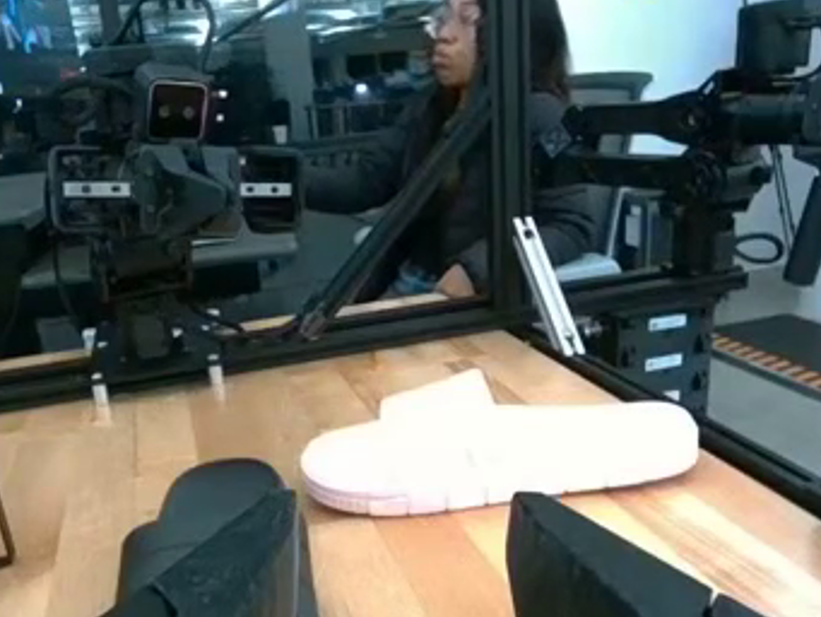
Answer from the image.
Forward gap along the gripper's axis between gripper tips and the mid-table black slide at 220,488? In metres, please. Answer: Approximately 0.312 m.
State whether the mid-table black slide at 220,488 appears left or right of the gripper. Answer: Confirmed: left.
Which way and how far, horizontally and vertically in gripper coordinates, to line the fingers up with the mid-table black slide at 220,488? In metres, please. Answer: It's 0.079 m left and 0.154 m down in the gripper's frame.
